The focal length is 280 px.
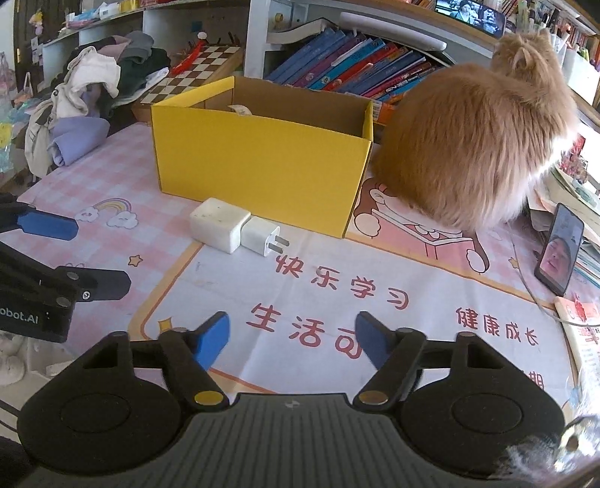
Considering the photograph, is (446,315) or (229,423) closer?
(229,423)

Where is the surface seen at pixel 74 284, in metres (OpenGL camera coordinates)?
(-0.102, -0.016, -0.103)

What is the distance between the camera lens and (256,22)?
450mm

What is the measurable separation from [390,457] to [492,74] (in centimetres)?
44.2

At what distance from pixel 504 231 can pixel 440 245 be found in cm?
18.9

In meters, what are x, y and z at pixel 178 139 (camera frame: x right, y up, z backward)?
(-0.120, 0.119, -0.269)

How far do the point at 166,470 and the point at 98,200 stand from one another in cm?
37.3

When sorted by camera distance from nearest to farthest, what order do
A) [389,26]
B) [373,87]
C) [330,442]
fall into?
1. [330,442]
2. [389,26]
3. [373,87]

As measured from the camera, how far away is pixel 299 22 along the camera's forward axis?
0.625m

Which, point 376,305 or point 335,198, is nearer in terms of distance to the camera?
point 376,305

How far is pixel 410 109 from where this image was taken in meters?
0.333

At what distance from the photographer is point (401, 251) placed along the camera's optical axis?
11.95 inches

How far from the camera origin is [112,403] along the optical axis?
4.7 centimetres

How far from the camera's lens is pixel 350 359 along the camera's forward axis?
20.5 cm

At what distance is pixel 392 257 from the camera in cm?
29.5

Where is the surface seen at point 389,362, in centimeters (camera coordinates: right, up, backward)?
(2.8, -3.2, -7.1)

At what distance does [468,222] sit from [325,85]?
45.4 cm

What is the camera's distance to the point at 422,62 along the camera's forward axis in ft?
1.521

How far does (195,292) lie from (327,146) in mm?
173

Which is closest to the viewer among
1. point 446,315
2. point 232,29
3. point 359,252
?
point 446,315

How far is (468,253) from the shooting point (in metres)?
0.320

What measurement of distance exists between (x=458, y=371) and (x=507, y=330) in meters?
0.269

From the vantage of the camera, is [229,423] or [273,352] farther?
[273,352]
